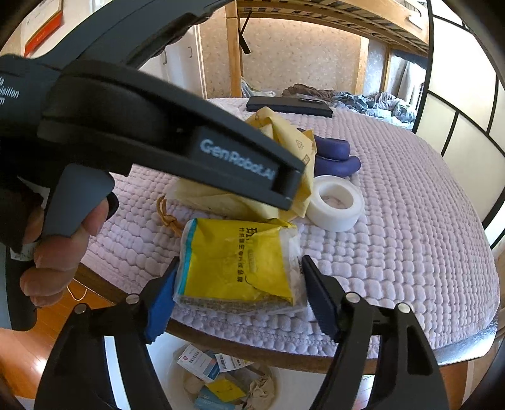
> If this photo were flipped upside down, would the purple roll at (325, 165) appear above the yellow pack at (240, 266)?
no
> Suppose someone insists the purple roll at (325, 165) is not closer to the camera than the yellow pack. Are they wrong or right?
right
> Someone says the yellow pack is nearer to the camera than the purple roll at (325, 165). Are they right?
yes
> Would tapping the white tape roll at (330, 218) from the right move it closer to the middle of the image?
yes
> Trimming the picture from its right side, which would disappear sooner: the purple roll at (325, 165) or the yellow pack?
the purple roll
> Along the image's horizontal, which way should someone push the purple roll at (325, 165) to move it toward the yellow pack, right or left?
left
